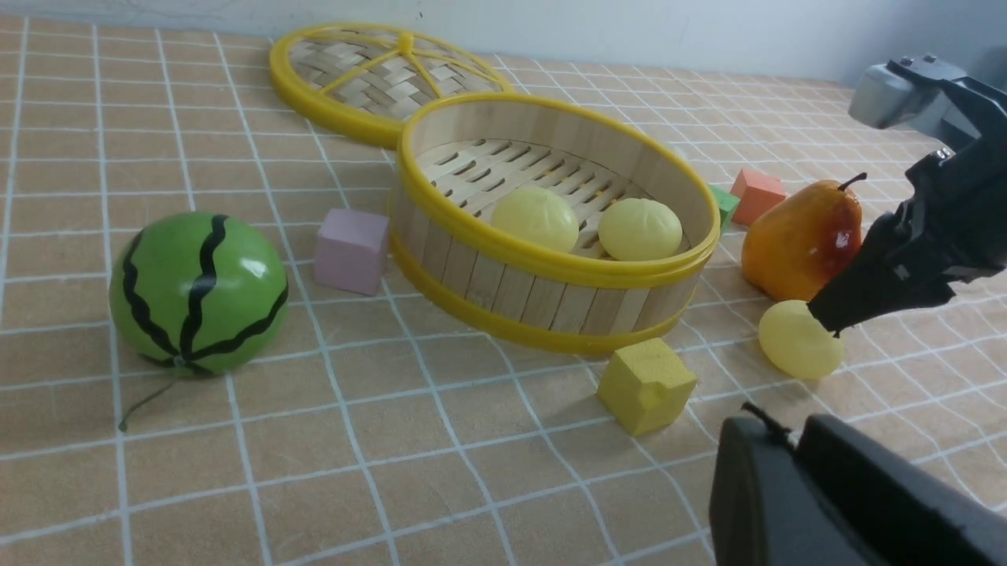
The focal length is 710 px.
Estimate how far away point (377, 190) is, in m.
0.518
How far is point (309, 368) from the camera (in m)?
0.370
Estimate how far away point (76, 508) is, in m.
0.283
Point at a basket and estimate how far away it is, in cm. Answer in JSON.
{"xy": [578, 303], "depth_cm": 40.8}
